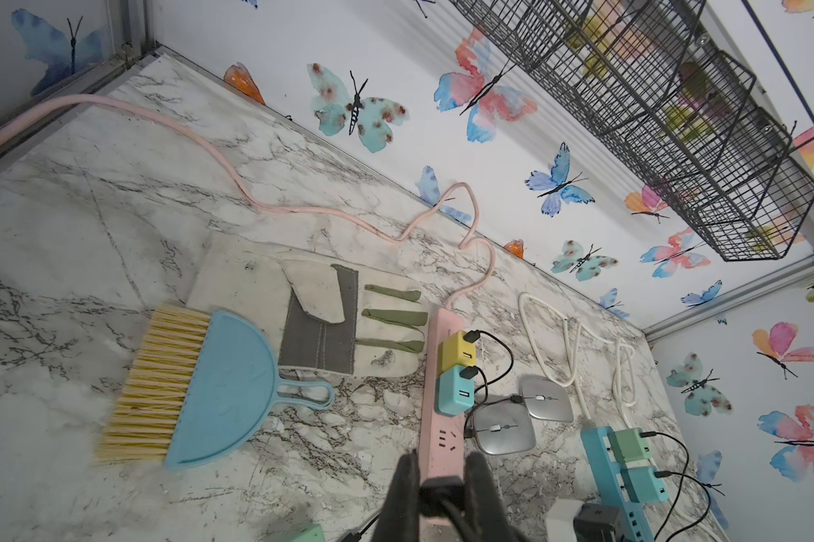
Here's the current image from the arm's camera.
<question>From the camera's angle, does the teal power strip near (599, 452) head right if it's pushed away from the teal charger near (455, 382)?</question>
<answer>yes</answer>
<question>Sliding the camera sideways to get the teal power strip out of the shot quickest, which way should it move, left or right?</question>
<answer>left</answer>
